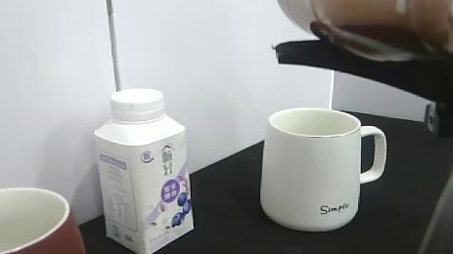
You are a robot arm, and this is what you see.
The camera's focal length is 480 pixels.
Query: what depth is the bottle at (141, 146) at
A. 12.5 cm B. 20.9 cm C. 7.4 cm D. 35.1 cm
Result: D.
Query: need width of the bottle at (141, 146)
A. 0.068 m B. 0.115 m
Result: A.
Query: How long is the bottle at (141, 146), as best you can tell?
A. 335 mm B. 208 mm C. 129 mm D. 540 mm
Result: C.
